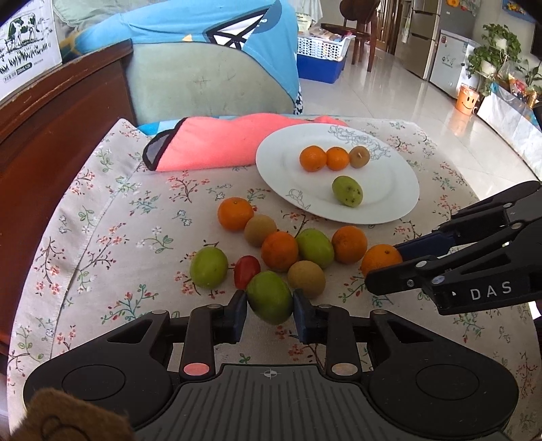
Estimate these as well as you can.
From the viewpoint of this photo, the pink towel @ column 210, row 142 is 30.1 cm away.
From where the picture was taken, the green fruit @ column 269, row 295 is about 14.4 cm away.
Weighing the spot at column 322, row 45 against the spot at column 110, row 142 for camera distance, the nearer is the spot at column 110, row 142.
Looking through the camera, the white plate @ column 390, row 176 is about 29.6 cm away.
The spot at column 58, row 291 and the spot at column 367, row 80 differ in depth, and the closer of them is the spot at column 58, row 291.
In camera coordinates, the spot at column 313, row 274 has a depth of 18.7 cm.
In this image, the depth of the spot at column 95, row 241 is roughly 23.0 cm.
